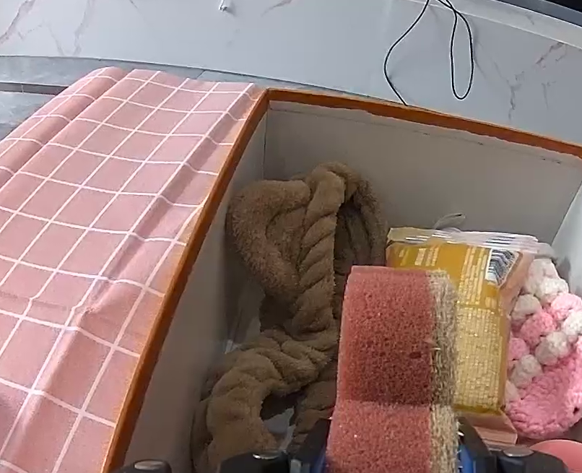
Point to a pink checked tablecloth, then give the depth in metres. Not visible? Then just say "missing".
(x=35, y=255), 0.37 m
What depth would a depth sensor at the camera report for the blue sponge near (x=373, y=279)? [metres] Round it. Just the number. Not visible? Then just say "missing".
missing
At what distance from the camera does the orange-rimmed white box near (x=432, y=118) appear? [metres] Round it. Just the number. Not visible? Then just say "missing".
0.31
